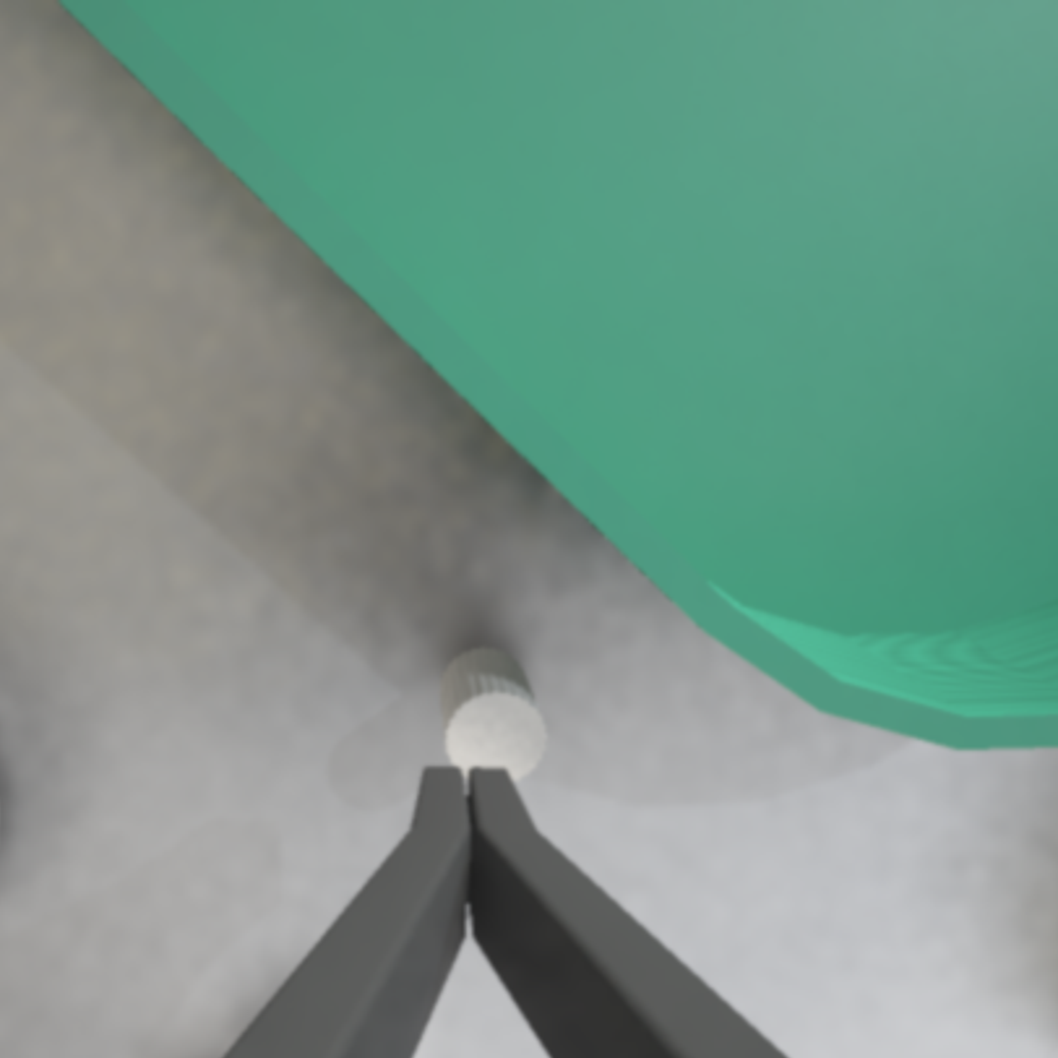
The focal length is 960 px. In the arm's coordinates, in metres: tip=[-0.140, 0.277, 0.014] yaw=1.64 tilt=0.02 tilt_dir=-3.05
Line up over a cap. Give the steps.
Cap: pixel (491, 712)
Where the gripper would land: (456, 768)
Offset right in the image ≈ 0.005 m
Offset up in the image ≈ 0.010 m
Image right, in the arm's axes = (cos(yaw), sin(yaw)) = (cos(1.64), sin(1.64)) = (-0.069, 0.998)
Image up, in the arm's axes = (-sin(yaw), cos(yaw)) = (-0.998, -0.069)
Move = offset right · image right + offset up · image up = 0.005 · (-0.069, 0.998) + 0.010 · (-0.998, -0.069) = (-0.010, 0.004) m
Goal = tip + move = (-0.140, 0.277) + (-0.010, 0.004) = (-0.150, 0.281) m
Distance to move = √((-0.010)² + 0.004²) = 0.011 m
Lined up already (within 0.02 m)? 0.011 < 0.02, so yes
